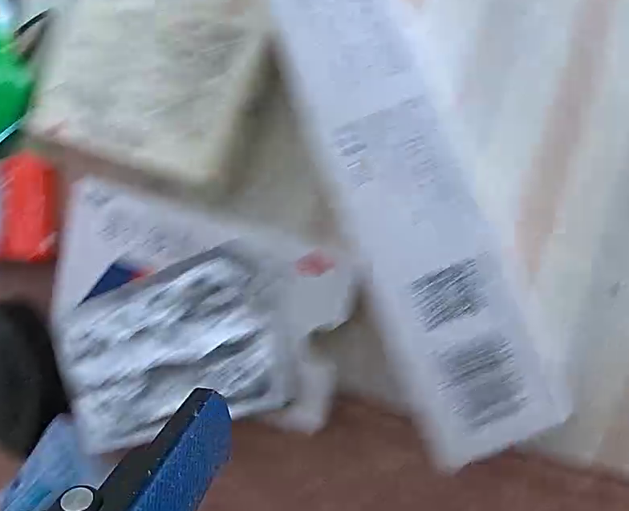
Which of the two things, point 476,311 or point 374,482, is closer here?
point 476,311

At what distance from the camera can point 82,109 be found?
8.77 inches

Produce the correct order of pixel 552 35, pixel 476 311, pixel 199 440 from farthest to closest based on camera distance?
pixel 552 35, pixel 476 311, pixel 199 440

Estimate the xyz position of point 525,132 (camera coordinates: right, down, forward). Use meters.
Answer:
(0.082, -0.050, 0.182)

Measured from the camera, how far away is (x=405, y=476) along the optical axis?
0.612ft

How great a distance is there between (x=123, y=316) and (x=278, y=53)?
0.131 m

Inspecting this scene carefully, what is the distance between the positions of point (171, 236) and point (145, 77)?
0.248ft

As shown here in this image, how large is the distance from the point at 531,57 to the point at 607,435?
0.161 m

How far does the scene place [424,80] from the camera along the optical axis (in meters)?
0.161

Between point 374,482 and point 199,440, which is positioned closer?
point 199,440

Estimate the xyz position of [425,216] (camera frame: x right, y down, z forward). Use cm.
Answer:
(3.6, -1.3, 15.9)

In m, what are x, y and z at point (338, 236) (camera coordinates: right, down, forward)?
(0.009, -0.007, 0.195)

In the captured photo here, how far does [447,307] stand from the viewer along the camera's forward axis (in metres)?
0.155

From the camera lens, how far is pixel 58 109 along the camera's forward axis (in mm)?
228

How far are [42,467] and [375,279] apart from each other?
0.188m

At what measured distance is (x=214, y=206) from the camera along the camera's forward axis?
20.9 cm

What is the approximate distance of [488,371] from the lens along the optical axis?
0.151 meters

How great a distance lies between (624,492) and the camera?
0.531ft

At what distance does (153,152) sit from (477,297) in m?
0.146

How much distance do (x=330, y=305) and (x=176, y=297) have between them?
0.214ft

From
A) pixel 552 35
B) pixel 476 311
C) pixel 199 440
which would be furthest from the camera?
pixel 552 35

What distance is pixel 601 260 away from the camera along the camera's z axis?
6.75 inches
